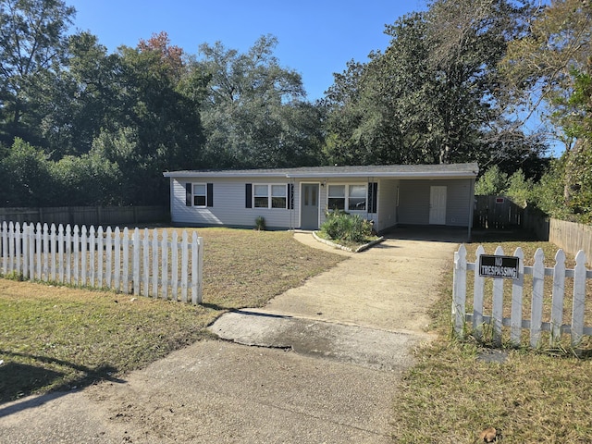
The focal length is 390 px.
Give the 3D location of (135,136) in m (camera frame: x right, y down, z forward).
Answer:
(-9.45, -5.04, 23.14)

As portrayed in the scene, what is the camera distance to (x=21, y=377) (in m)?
3.34

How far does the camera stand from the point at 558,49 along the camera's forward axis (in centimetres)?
1325

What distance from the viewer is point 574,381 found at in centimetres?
326

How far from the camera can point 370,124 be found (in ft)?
83.0

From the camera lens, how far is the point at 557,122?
13.2 m

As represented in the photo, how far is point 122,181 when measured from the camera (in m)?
21.2

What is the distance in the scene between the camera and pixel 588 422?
267cm

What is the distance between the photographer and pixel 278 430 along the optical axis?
2.67 meters

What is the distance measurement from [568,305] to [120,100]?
25.7 meters

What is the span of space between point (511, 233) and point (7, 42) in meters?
37.5

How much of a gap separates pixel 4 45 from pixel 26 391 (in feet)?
122

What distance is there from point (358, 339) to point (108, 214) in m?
18.6

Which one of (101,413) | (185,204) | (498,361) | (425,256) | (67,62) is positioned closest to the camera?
(101,413)

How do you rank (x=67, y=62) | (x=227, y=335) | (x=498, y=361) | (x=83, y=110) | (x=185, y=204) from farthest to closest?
(x=67, y=62) > (x=83, y=110) > (x=185, y=204) > (x=227, y=335) > (x=498, y=361)

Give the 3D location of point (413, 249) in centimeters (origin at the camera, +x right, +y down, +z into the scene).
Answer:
(360, 84, 1210)

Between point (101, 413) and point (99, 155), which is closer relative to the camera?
point (101, 413)

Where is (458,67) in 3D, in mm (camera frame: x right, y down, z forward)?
(9129, -8661, 22109)

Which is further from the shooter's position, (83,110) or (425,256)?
(83,110)

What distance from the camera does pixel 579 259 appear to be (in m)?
3.76

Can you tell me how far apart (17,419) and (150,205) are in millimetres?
21430

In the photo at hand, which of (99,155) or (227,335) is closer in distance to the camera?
(227,335)

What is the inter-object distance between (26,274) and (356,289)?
19.3 ft
